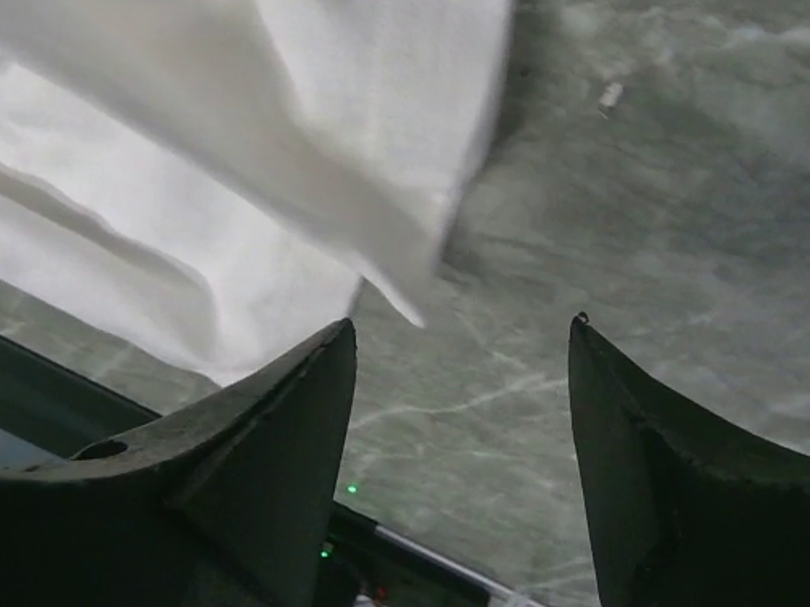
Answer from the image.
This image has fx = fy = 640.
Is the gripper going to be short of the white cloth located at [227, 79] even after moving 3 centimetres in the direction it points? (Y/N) Y.
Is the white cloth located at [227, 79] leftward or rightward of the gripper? left
